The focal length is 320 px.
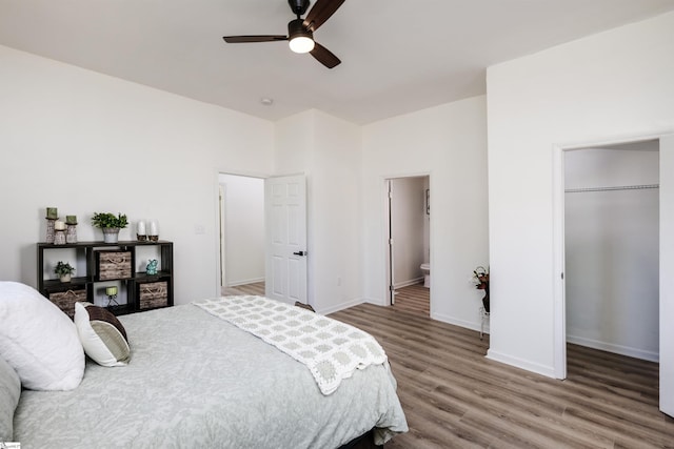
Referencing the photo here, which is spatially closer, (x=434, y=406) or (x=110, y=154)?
(x=434, y=406)

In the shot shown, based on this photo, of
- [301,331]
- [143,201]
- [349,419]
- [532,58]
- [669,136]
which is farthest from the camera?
[143,201]

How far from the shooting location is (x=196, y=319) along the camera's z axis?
2.20m

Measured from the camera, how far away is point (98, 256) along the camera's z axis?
3.05 meters

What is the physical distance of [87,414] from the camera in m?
1.14

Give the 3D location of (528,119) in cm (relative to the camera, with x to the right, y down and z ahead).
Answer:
(178, -98, 295)

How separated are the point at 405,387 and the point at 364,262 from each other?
2698 millimetres

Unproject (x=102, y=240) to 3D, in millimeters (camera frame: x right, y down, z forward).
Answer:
(-2443, 165, 3309)

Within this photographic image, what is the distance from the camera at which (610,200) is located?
3.28m

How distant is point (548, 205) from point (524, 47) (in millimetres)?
1425

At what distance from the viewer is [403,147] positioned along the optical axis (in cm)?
469

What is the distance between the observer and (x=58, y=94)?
3.08 m

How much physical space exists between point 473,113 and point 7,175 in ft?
16.0

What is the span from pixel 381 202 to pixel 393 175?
0.46 m

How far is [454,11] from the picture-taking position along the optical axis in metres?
2.34

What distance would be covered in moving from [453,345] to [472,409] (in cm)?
120

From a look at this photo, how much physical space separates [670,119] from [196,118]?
463 centimetres

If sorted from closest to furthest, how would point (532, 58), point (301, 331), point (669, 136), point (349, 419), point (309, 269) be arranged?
point (349, 419) < point (301, 331) < point (669, 136) < point (532, 58) < point (309, 269)

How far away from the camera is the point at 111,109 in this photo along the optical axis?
339 centimetres

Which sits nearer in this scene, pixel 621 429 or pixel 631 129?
pixel 621 429

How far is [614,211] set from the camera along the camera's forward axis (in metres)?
3.25

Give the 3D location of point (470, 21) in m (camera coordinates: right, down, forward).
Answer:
(1.03, -1.58, 2.46)
